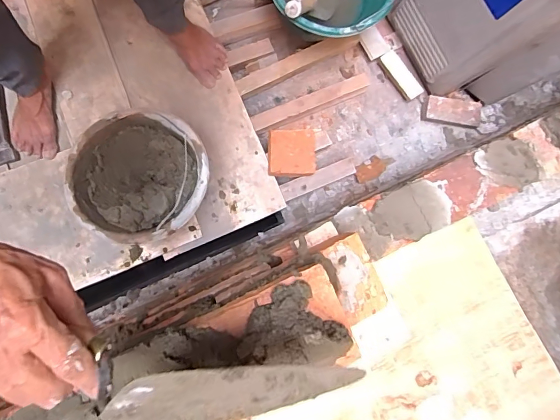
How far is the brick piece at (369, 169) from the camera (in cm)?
96.7
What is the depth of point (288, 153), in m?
0.87
